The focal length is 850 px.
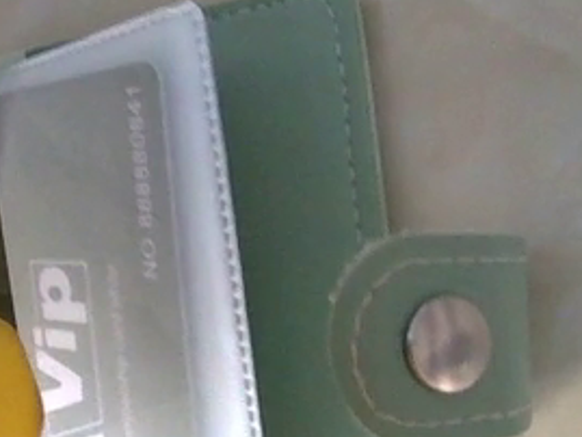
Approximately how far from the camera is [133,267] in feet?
0.403

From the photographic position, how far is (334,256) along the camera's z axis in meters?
0.128

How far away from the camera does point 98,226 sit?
126 mm

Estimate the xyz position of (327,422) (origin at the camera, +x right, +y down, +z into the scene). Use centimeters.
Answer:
(0.5, 3.1, 13.1)

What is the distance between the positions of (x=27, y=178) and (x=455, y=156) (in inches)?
2.62

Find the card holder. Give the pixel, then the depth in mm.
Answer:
(297,171), 129 mm

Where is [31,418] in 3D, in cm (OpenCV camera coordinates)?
(-3.1, 2.4, 9.8)

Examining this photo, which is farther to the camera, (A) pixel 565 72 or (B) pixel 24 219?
(B) pixel 24 219

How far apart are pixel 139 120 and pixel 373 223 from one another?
0.037m

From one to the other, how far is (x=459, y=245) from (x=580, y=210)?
1.6 centimetres

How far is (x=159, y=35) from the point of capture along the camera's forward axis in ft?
0.380

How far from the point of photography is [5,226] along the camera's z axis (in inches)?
5.45

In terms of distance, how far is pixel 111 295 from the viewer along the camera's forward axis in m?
0.126

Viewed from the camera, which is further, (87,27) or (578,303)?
(87,27)

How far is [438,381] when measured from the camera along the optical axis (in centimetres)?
12.1

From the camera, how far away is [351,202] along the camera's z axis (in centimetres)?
12.6
